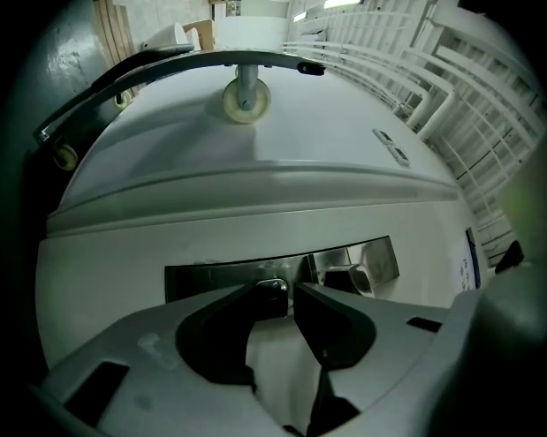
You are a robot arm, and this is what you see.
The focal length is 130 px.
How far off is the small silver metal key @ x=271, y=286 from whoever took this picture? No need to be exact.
5 inches.
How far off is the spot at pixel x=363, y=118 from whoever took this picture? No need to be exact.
18 inches.
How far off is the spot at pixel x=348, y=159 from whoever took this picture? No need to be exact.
12 inches.
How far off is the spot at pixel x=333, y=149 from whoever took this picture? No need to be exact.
12 inches.
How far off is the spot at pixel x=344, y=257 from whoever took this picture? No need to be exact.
6 inches.
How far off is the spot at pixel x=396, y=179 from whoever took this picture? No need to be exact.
10 inches.
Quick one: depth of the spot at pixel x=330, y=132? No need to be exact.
Around 14 inches.
